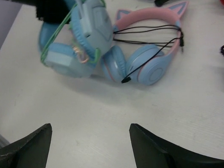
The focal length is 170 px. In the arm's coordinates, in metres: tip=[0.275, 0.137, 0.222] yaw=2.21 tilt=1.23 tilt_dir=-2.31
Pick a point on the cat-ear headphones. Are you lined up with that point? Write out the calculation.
Cat-ear headphones: at (147, 61)
Going straight down, the gripper lands at: (145, 144)
Gap right in the image ≈ 0.038 m
Gap up in the image ≈ 0.146 m
Image right, in the arm's axes = (cos(yaw), sin(yaw)) = (cos(2.21), sin(2.21)) = (-0.597, 0.803)
Image up, in the arm's axes = (-sin(yaw), cos(yaw)) = (-0.803, -0.597)
Move = gap right × image right + gap up × image up = 0.038 × (-0.597, 0.803) + 0.146 × (-0.803, -0.597) = (-0.140, -0.057) m
Target = tip + move = (0.275, 0.137) + (-0.140, -0.057) = (0.135, 0.080) m
Length of the move = √((-0.140)² + (-0.057)²) = 0.151 m
Lined up (within 0.02 m)? 0.151 ≥ 0.02, so no
